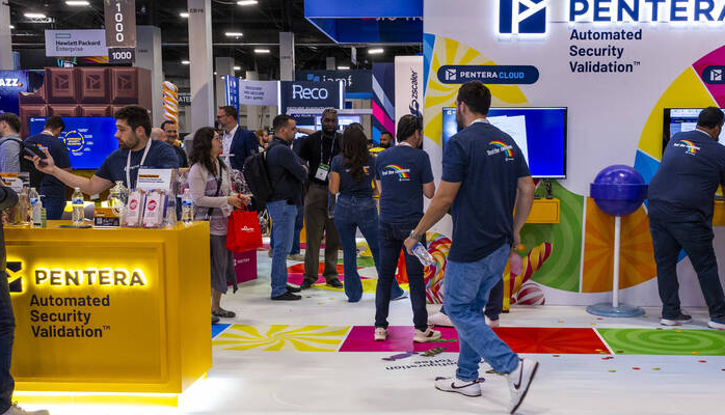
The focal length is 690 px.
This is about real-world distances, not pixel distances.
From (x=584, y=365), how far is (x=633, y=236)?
1.76 m

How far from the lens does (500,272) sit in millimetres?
3332

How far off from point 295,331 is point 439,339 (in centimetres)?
106

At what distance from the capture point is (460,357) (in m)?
3.62

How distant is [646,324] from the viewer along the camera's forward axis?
4949 mm

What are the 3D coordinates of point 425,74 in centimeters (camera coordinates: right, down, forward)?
(51, -106, 547)

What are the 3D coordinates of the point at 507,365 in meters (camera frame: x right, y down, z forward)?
(0.70, 0.76, 3.29)

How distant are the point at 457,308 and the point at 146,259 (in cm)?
153

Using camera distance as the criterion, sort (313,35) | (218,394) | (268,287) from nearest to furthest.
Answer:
(218,394), (268,287), (313,35)

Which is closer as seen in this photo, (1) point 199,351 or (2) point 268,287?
(1) point 199,351

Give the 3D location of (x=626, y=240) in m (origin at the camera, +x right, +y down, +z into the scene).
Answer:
(2.14, 0.27, 5.40)

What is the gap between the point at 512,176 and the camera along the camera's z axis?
3338 millimetres

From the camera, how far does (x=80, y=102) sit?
1310 centimetres

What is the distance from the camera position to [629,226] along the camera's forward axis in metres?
5.38

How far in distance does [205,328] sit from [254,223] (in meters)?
1.55

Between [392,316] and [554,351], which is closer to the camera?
[554,351]

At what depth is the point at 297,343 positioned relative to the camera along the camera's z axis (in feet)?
15.5

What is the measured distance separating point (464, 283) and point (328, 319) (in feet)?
7.37

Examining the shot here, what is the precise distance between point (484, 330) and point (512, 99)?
8.57 ft

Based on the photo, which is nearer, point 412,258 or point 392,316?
point 412,258

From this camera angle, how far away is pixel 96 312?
3595mm

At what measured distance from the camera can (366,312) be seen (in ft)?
18.1

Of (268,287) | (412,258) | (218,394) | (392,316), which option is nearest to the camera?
(218,394)
